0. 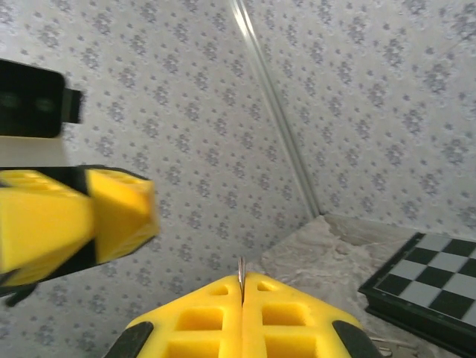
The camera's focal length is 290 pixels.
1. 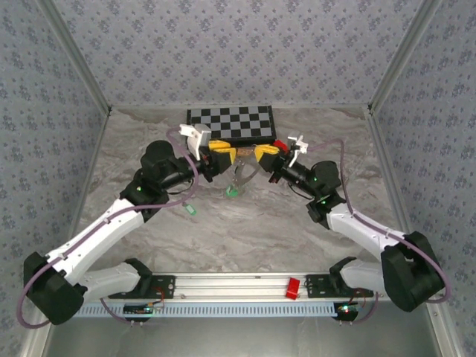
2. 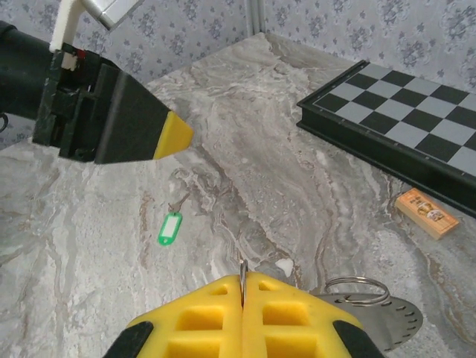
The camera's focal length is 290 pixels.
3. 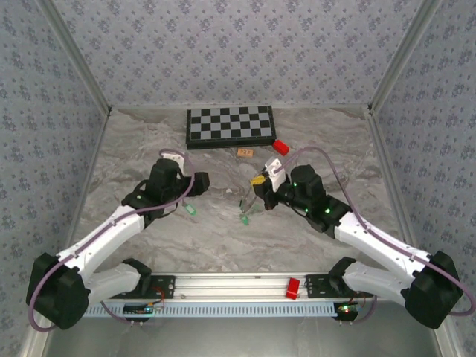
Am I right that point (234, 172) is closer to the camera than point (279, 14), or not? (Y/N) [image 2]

Y.

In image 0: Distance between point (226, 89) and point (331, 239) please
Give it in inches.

Approximately 19.0 inches.

